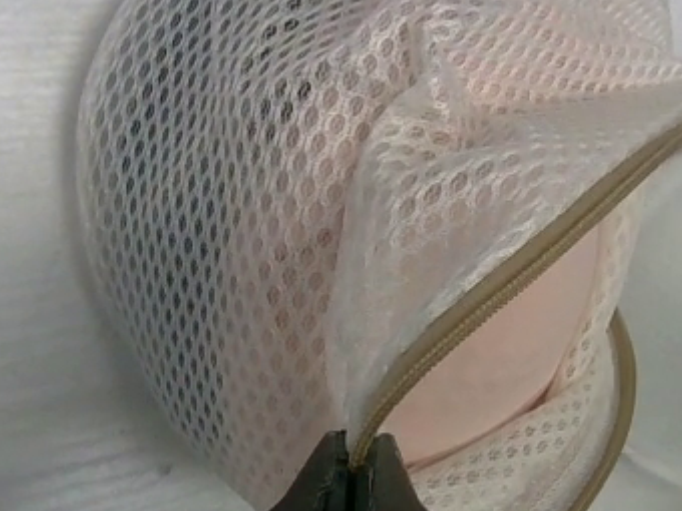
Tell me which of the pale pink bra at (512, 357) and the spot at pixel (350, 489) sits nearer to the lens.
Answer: the spot at pixel (350, 489)
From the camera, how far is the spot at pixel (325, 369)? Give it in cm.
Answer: 15.3 cm
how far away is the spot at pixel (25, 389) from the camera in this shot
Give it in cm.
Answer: 19.6 cm
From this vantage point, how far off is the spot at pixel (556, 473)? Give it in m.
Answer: 0.193 m
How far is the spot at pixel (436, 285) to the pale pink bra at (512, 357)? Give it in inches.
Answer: 2.2 in
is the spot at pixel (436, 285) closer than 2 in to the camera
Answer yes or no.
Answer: no
